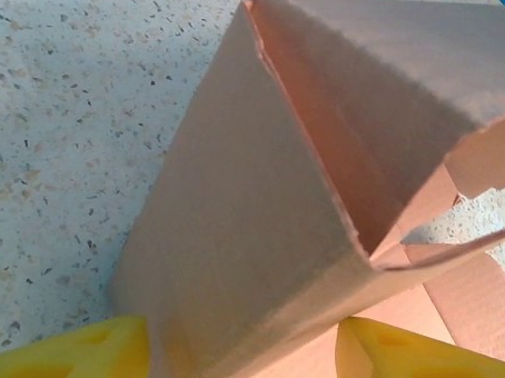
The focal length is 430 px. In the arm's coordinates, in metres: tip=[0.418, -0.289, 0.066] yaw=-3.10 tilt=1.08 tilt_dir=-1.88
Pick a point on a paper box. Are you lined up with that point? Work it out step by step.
Paper box: at (336, 108)
Where the gripper would land if it went straight down: (241, 338)
Error right in the picture ≈ -0.019 m, after correcting for the viewing angle (in raw pixels, the point is right of the landing spot)
Error up in the picture ≈ 0.020 m
Picture right, in the arm's axes = (cos(yaw), sin(yaw)) = (cos(-3.10), sin(-3.10)) = (-0.999, -0.042)
Picture up, in the arm's axes = (-sin(yaw), cos(yaw)) = (0.042, -0.999)
Move = error right × picture right + error up × picture up = -0.019 × (-0.999, -0.042) + 0.020 × (0.042, -0.999) = (0.020, -0.019) m
Goal = tip + move = (0.418, -0.289) + (0.020, -0.019) = (0.438, -0.308) m
Distance to move = √(0.020² + (-0.019)²) = 0.028 m
Lined up (within 0.02 m)? 0.028 ≥ 0.02, so no
